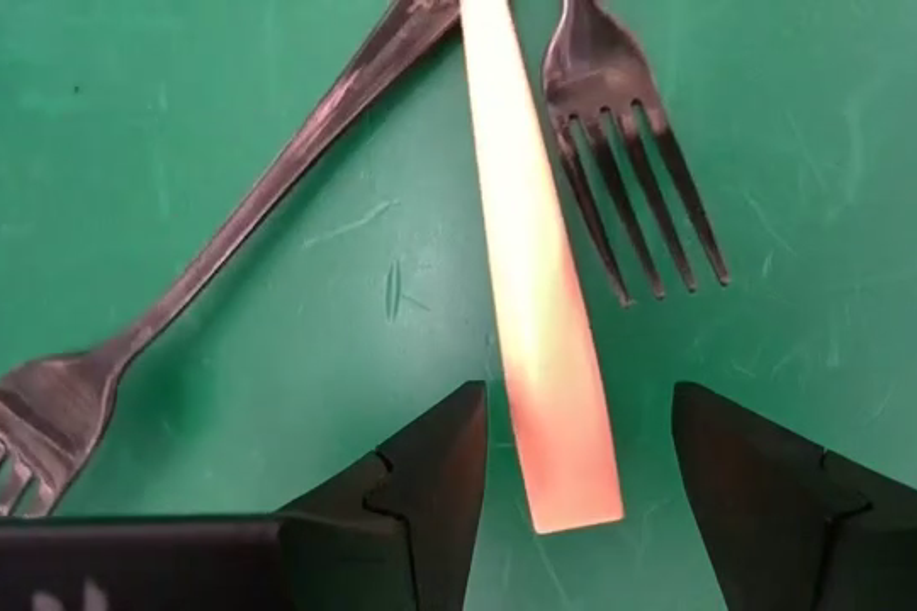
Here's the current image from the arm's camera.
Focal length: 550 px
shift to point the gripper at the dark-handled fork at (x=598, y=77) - 0.5 cm to the right, 6.2 cm up
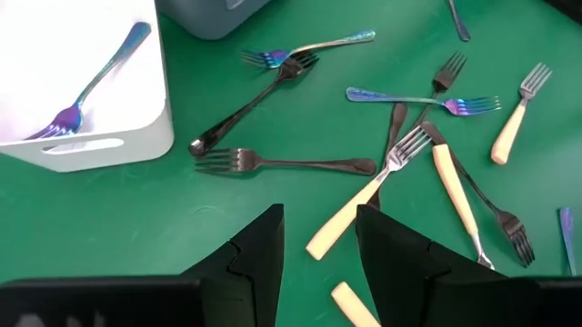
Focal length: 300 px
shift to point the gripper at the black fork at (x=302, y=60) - 0.0 cm to the left, 5.5 cm up
